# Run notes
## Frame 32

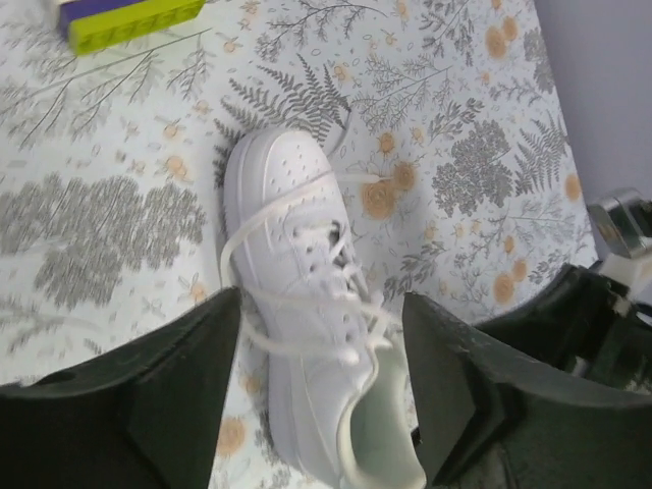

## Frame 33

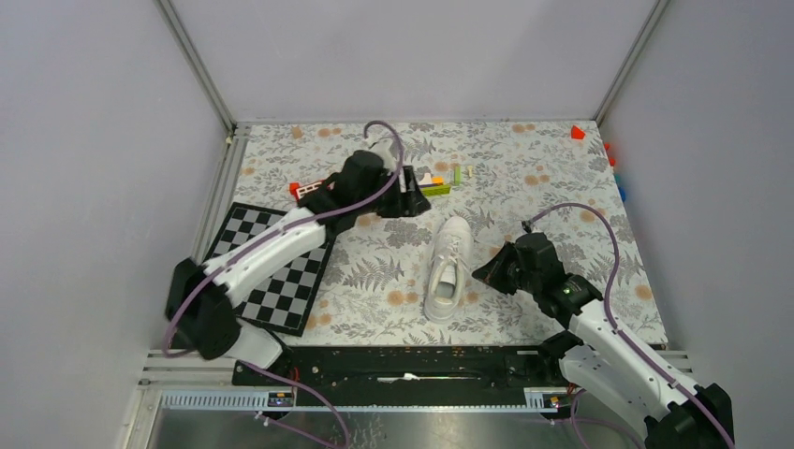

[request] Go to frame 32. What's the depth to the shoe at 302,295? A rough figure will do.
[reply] 30 cm
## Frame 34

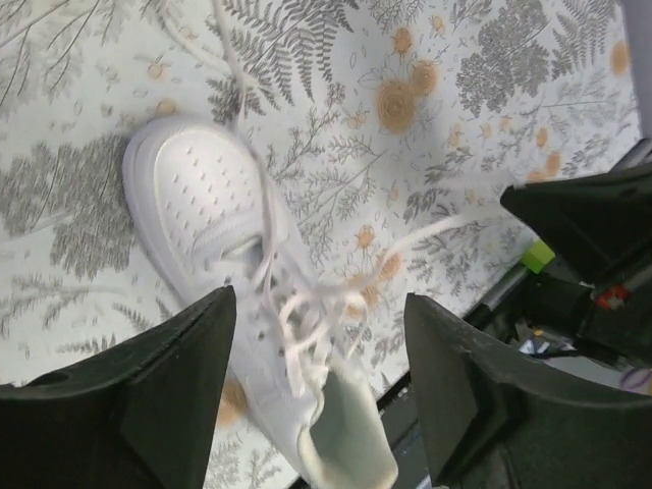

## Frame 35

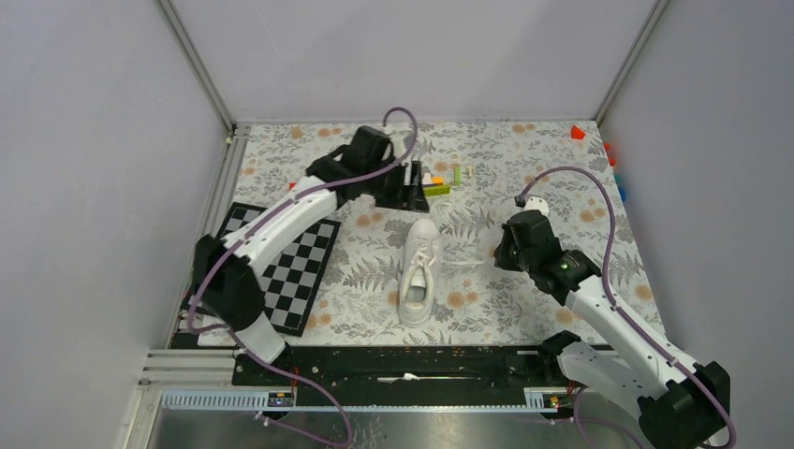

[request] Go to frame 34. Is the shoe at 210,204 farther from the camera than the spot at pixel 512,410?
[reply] yes
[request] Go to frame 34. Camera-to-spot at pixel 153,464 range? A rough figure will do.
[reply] 8 cm
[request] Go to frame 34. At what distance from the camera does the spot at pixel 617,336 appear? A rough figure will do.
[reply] 42 cm
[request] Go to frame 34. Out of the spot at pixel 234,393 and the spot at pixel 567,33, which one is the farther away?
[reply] the spot at pixel 567,33
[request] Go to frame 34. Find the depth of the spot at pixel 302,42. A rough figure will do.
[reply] 34 cm
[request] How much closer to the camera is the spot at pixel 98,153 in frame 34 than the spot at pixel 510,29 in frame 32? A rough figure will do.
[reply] 28 cm
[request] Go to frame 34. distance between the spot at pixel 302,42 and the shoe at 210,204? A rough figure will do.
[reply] 16 cm
